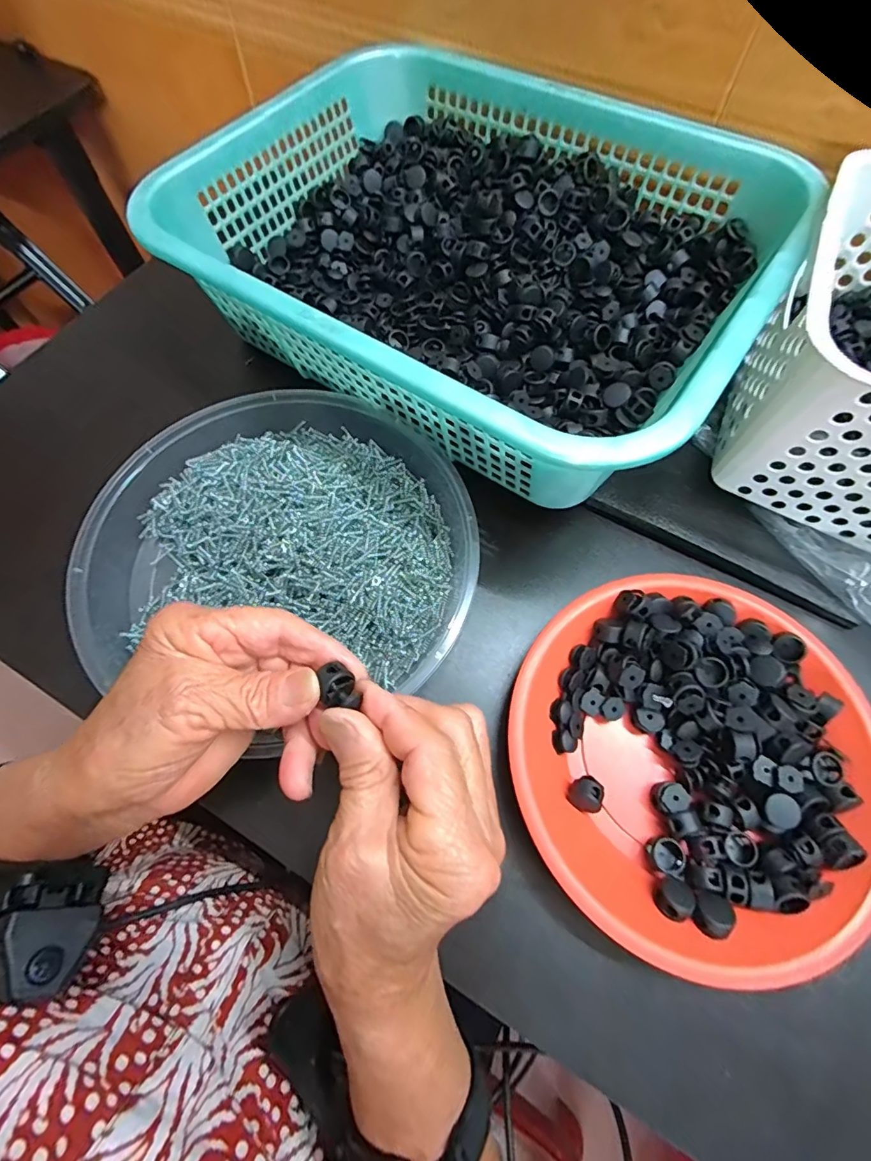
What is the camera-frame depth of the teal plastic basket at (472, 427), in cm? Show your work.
Edges: (179, 152), (691, 437)
Actual span across the line of sight ≈ 41.4 cm
Span in the image = √((691 - 179)² + (437 - 152)²) = 586 px
Focal length ≈ 470 px
Distance from the camera = focal length × actual span / span in the image = 470 × 41.4 / 586 = 33.2 cm
